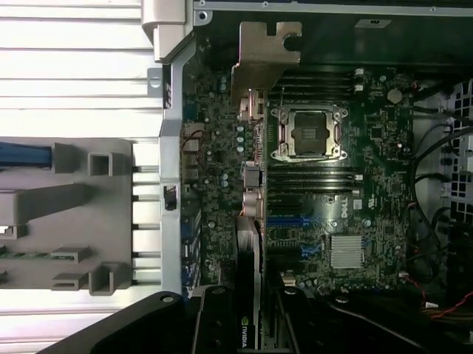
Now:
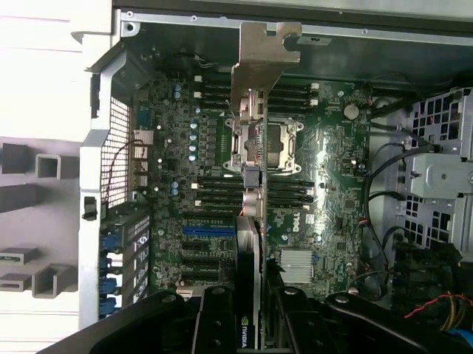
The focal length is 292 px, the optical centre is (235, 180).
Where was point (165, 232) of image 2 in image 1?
[216, 224]
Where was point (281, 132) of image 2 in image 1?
[327, 119]
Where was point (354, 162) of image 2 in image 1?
[400, 146]
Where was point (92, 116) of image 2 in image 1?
[164, 107]
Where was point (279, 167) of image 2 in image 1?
[326, 153]
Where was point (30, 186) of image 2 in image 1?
[78, 186]
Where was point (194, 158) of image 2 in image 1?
[242, 149]
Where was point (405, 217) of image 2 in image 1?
[450, 199]
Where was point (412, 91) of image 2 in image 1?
[454, 73]
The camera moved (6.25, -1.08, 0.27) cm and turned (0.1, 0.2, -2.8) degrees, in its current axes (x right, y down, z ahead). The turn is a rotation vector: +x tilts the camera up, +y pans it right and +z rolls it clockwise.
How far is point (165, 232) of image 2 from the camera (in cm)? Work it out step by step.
In image 1: (216, 224)
Lens distortion: small
Without the rotation = (216, 224) rotated by (-0.1, -0.2, 2.8) degrees = (213, 224)
Disparity in x = 213 - 165 = 48 px
Pixels from centre = 213 - 235 = -22 px
Depth = (focal length * move right - pixels from centre * move ahead) / disparity = (292 * 6.25 - (-22) * 0.27) / 48 = (1825 - (-5.94)) / 48 = 1830.94 / 48 = 38.1 cm
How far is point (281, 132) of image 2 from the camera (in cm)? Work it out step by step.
In image 1: (327, 119)
Lens distortion: small
Without the rotation = (327, 119) rotated by (-0.1, -0.2, 2.8) degrees = (329, 124)
Disparity in x = 329 - 281 = 48 px
Pixels from centre = 329 - 235 = 94 px
Depth = (focal length * move right - pixels from centre * move ahead) / disparity = (292 * 6.25 - 94 * 0.27) / 48 = (1825 - 25.38) / 48 = 1799.62 / 48 = 37.5 cm
